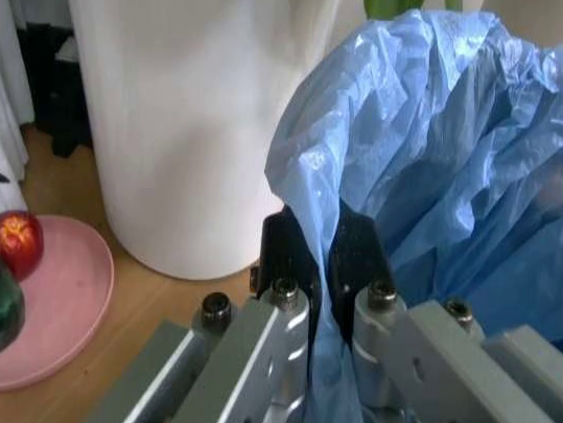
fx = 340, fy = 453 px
Query: How far away from the viewer does the spot at pixel [149, 99] sit, in millimetres? Roughly is fine.
Result: 393mm.
Query: Distance of the spot at pixel [167, 398] from the lens, in millimetres? Roughly is fine.
Result: 74mm.
Query: Estimate the distance from the camera to the spot at pixel [75, 412]. (in millimetres) Roughly is fine.
Result: 433mm.
Query: ok so the spot at pixel [487, 50] and the spot at pixel [188, 362], which one is further away from the camera in this shot
Result: The spot at pixel [487, 50].
Query: Say which is more distant from the camera: the spot at pixel [520, 146] or the spot at pixel [285, 1].
Result: The spot at pixel [285, 1].
Query: Please compute the straight-line distance between the spot at pixel [167, 398] and the spot at pixel [520, 146]. (in millimetres) Roughly is fine.
Result: 196mm.
